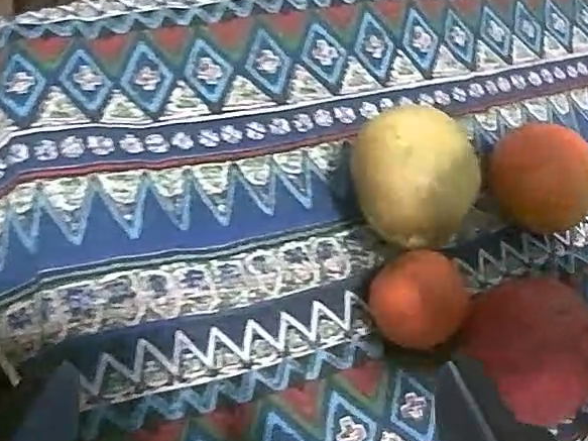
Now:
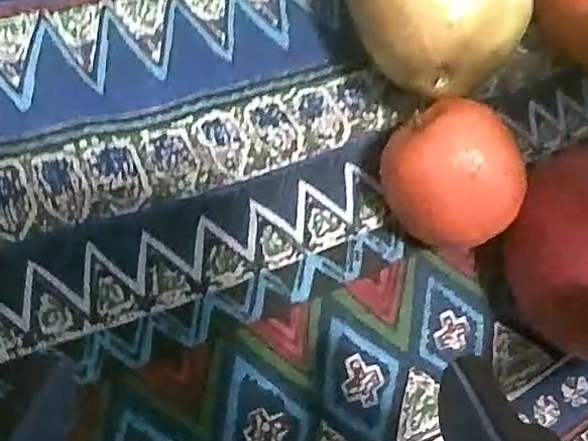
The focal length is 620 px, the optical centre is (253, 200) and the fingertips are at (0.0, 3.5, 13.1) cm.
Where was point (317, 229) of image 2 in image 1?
[324, 333]
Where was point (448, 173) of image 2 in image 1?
[414, 298]
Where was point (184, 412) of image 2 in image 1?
out of view
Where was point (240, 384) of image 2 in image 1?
[272, 430]
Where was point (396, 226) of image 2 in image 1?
[378, 333]
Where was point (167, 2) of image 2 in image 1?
[229, 170]
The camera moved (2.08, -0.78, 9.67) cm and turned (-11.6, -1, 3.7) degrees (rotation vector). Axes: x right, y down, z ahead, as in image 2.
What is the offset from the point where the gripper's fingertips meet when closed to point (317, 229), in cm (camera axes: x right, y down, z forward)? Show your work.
Same point in image 1: (324, 333)
Lens distortion: too large to triangulate
Depth ≈ 19.7 cm
Right of the camera = (x − centre x) × depth ÷ focal length = (317 − 253) × 19.7 ÷ 620 = 2.0 cm
Down from the camera = (y − centre y) × depth ÷ focal length = (229 − 200) × 19.7 ÷ 620 = 0.9 cm
From the fingertips = (right, down, depth) − fingertips = (2.0, 0.9, 19.7) − (0.0, 3.5, 13.1) = (2.0, -2.6, 6.6) cm
Between the fingers? no
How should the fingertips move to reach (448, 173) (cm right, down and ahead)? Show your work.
Same point in image 1: (414, 298)
Lens distortion: small
Corrected for the turn = (414, 298) rotated by (11.6, 1, -3.7) degrees = (426, 161)
Shift in x = 426 − 448 = -22 px
Pixels from centre = 426 − 253 = 173 px
Depth = (focal length × move right − pixels from centre × move ahead) ÷ shift = (620 × 2.08 − 173 × 9.67) ÷ (-22) = (1289.6 − 1672.91) ÷ (-22) = -383.31 ÷ (-22) = 17.4 cm
Right of the camera ≈ 5.6 cm
Down from the camera ≈ -0.8 cm
From the fingertips = (right, down, depth) − fingertips = (5.6, -0.8, 17.4) − (0.0, 3.5, 13.1) = (5.6, -4.3, 4.3) cm
Between the fingers? no
